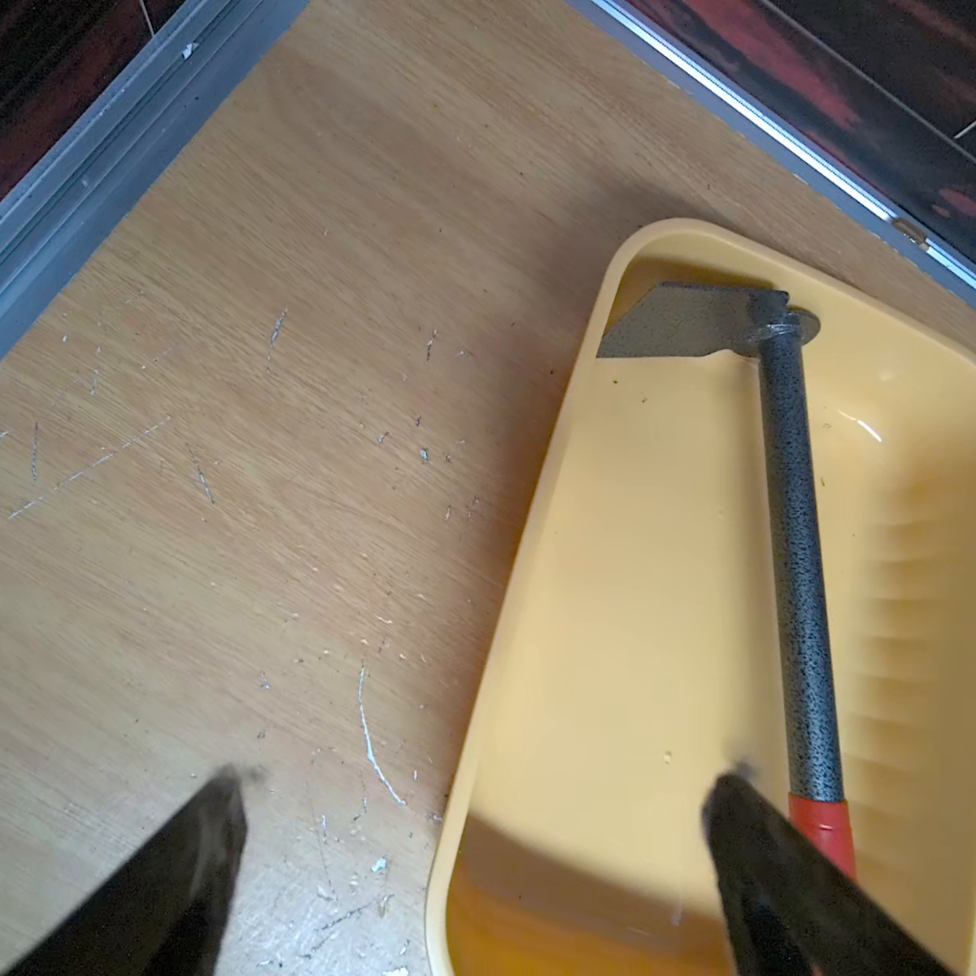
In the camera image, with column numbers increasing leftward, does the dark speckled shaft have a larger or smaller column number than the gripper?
smaller

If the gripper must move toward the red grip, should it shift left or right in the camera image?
right

